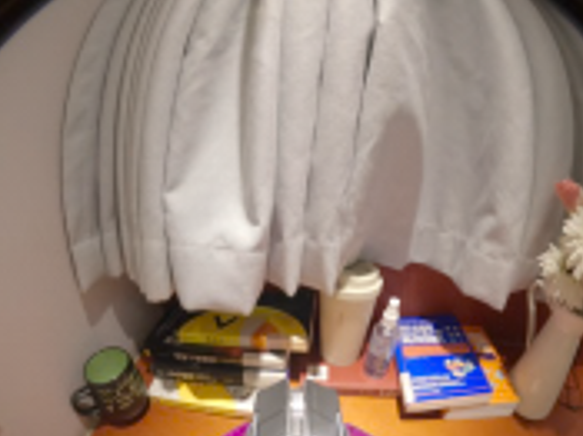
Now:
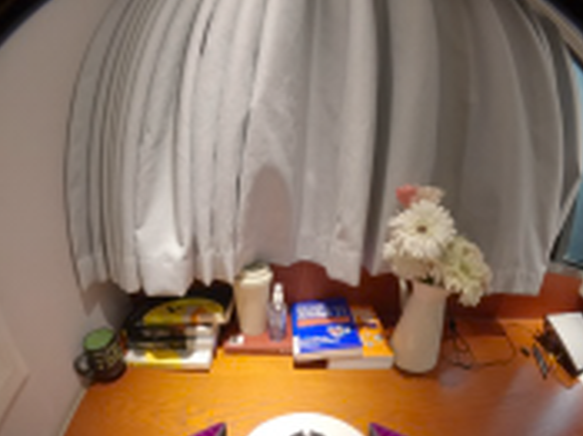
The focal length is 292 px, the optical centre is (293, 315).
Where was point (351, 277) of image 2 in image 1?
[499, 297]
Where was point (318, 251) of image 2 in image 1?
[439, 252]
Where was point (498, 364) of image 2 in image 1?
out of view
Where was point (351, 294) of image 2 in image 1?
[461, 311]
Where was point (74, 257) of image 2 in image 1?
[70, 240]
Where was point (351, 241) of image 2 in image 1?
[508, 245]
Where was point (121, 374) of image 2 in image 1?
[142, 415]
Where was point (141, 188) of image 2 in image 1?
[182, 120]
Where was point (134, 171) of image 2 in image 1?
[172, 93]
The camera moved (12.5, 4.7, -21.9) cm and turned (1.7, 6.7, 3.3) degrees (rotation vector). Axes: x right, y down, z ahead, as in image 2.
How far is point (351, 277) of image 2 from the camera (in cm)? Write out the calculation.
Match in image 1: (499, 297)
Lens distortion: too large to triangulate
Depth ≈ 58.0 cm
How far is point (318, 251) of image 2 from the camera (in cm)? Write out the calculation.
Match in image 1: (439, 252)
Lens distortion: too large to triangulate
Depth ≈ 68.4 cm
